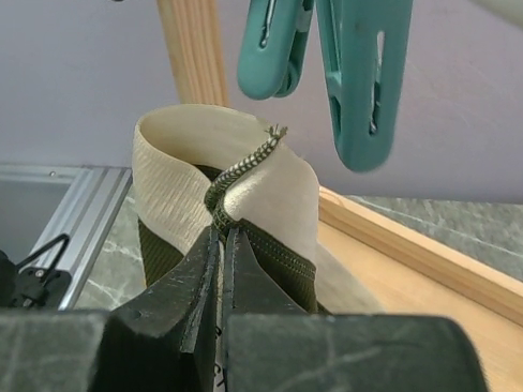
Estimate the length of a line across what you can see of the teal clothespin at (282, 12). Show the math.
Real size ~ 1.9 cm
Edge pixels: (250, 6), (311, 18)
Apparent size = sqrt((311 - 250)**2 + (18 - 6)**2) = 62 px
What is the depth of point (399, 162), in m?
0.566
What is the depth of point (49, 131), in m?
0.646
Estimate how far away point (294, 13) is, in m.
0.118
